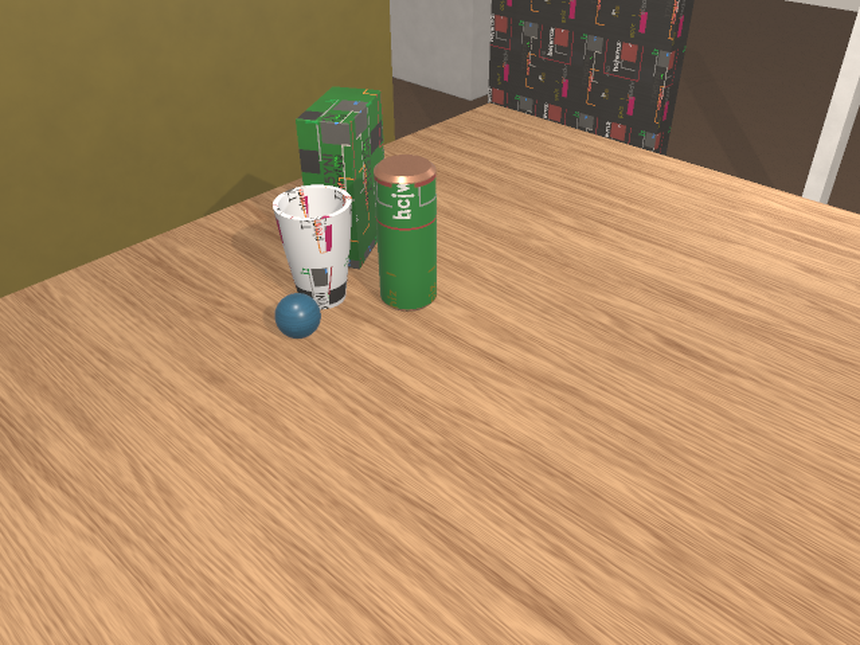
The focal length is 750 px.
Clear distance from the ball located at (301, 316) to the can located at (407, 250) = 0.064 metres
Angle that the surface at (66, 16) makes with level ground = 90°
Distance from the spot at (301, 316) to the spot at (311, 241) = 0.065 metres
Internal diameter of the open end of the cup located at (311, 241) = 0.059 metres
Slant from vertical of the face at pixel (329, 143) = 0°
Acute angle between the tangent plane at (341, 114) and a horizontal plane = 0°
